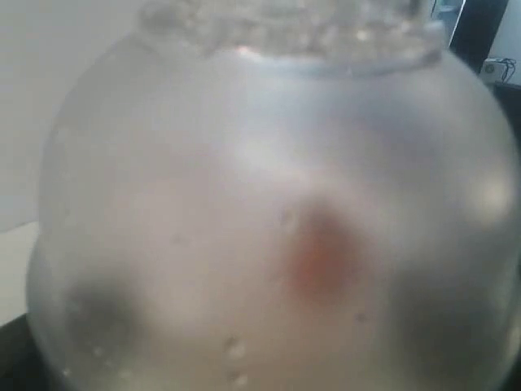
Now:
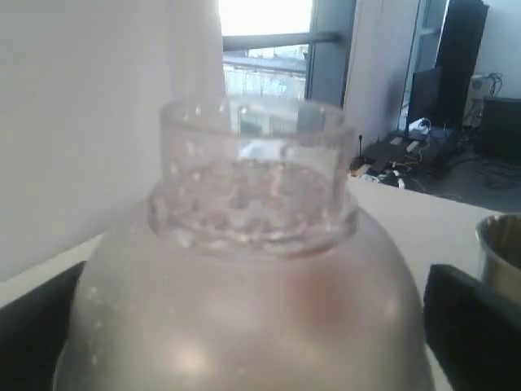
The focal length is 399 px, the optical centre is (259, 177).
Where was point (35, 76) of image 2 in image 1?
[46, 33]
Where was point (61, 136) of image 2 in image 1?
[69, 95]
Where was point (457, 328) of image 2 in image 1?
on the gripper
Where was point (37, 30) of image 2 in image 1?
out of view
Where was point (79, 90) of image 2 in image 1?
[89, 50]
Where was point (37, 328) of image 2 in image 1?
on the gripper
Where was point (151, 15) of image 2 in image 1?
out of view
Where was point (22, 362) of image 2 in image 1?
on the gripper
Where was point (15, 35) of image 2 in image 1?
out of view
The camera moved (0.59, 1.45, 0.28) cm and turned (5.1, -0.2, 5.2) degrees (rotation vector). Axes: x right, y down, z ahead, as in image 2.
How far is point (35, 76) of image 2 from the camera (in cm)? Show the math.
In image 1: (46, 33)
Lens distortion: small
With the camera's turn undone = (46, 33) rotated by (-5.1, 0.2, -5.2) degrees = (43, 91)
Shift in y = 91 − 76 = 15 px
Pixels from centre = 91 − 177 = -86 px
Depth = (focal length × move down − pixels from centre × move ahead) / shift = (399 × 1.45 − (-86) × 0.28) / 15 = (578.55 − (-24.08)) / 15 = 602.63 / 15 = 40.2 cm
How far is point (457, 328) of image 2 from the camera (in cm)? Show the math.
In image 1: it moves with the camera, so can't triangulate
Estimated depth ≈ 10.2 cm
